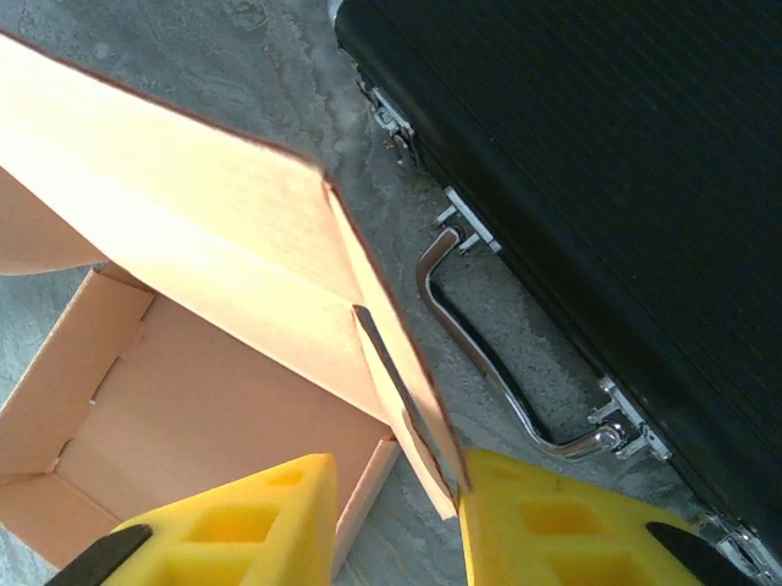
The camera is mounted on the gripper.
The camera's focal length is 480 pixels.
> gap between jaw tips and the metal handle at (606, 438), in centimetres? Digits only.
11.0
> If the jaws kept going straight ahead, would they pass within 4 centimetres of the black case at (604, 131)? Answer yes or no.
no
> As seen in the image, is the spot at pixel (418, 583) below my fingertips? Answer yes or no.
yes
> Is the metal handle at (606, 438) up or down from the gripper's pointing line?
down
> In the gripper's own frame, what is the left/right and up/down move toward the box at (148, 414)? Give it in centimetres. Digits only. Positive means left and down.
(+12.0, +8.0)
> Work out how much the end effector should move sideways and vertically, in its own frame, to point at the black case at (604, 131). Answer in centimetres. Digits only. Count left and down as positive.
(-6.7, -5.4)
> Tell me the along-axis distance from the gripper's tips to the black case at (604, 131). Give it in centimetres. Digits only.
9.0
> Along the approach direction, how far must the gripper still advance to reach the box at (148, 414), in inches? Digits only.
4.5
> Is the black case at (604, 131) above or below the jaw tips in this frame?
above
